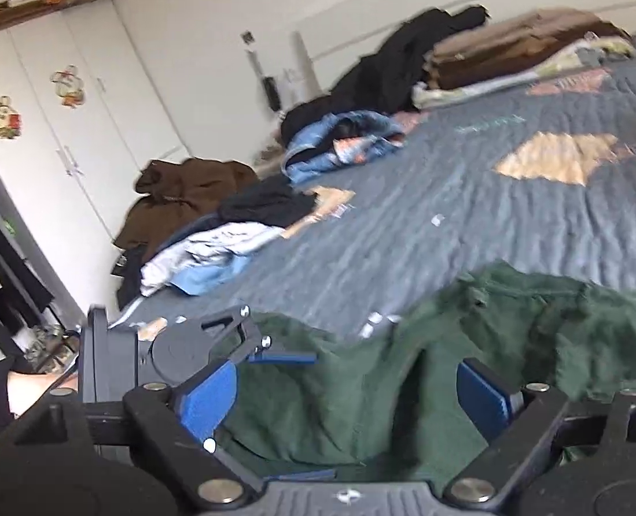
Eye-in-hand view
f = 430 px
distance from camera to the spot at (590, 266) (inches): 15.0
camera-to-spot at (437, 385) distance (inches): 13.4
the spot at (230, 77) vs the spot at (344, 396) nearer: spot at (344, 396)
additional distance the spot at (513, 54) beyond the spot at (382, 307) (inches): 23.0
